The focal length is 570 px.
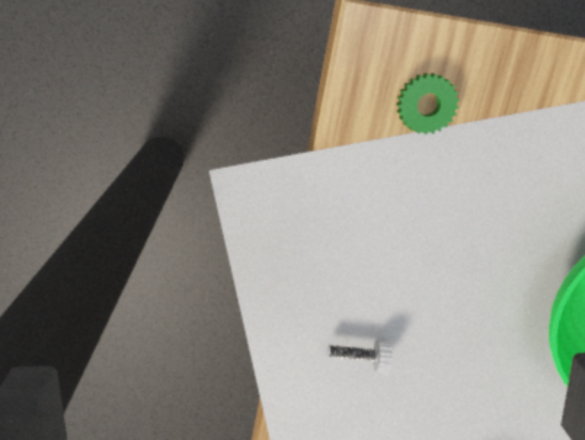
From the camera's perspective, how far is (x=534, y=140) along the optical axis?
320mm

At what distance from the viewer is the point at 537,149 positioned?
322mm

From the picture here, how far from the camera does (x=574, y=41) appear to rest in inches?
11.87

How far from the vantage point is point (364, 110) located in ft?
1.01

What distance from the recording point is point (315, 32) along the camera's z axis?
105.1cm

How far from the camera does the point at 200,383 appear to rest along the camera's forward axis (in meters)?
1.32

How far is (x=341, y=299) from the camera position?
34.9 cm

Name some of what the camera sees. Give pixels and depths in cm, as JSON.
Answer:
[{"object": "bolt", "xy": [365, 354], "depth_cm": 35.0}, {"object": "gear", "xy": [440, 111], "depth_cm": 30.3}]
